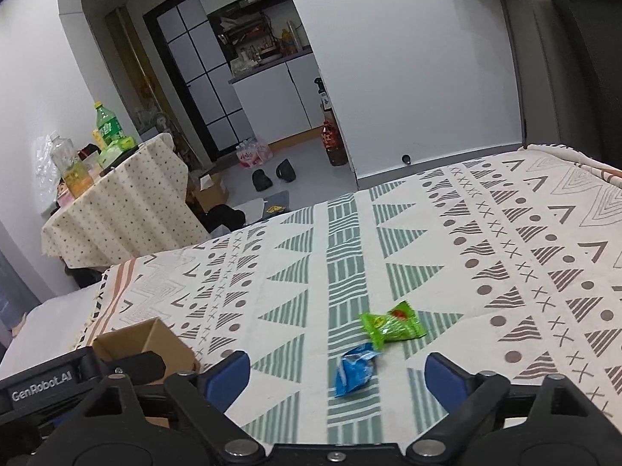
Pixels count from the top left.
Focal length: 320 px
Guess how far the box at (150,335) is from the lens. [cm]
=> 31.9cm
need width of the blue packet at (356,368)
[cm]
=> 3.2cm
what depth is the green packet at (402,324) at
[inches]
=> 12.9in
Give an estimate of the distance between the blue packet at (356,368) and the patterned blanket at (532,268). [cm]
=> 24.1cm
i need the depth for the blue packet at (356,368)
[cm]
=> 29.7cm
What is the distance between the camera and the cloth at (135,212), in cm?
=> 79.9cm
